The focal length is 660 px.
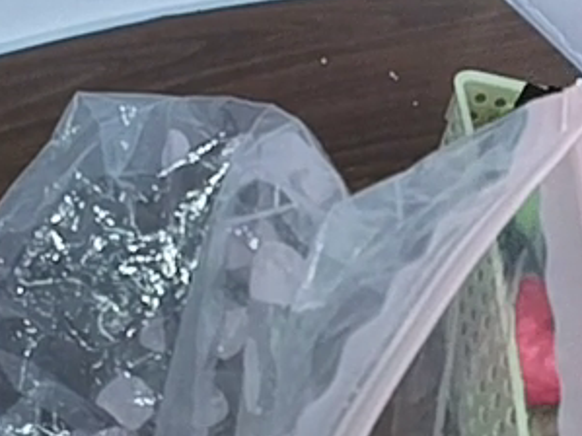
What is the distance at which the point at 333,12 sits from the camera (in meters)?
0.582

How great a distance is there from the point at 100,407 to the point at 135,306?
60 millimetres

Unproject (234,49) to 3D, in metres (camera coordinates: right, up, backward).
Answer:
(-0.045, 0.137, -0.521)

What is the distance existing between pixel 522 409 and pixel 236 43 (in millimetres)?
375

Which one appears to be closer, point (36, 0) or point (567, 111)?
point (567, 111)

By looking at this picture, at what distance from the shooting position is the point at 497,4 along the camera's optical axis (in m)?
0.660

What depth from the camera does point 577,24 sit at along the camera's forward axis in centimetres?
65.5

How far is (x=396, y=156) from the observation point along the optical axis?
0.469 meters

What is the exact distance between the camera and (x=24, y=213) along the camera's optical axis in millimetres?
376

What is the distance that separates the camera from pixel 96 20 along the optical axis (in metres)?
0.534

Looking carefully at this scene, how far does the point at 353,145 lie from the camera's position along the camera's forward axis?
1.540 ft

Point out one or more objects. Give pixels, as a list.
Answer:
- zip-top bag [197,386]

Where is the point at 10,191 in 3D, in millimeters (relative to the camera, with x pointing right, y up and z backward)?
(-175, 20, -386)

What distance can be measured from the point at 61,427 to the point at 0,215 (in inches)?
5.77

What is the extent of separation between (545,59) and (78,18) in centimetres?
43.7

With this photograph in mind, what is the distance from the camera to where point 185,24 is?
0.535 metres
